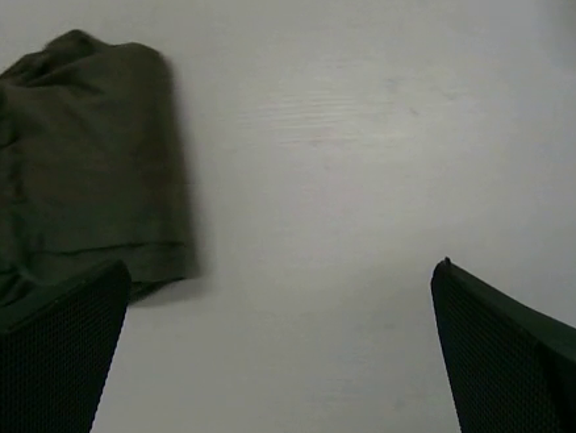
Am I right that the spot at <62, 277> is closer to the camera than the spot at <96, 298>, or not?
[A] No
[B] Yes
A
Checking: how far is the spot at <347, 80> from the spot at <62, 277>?
[A] 26.4 centimetres
[B] 56.4 centimetres
[C] 120.5 centimetres
A
Let me know the depth of the spot at <347, 80>.
[A] 21.3 centimetres
[B] 39.6 centimetres
B
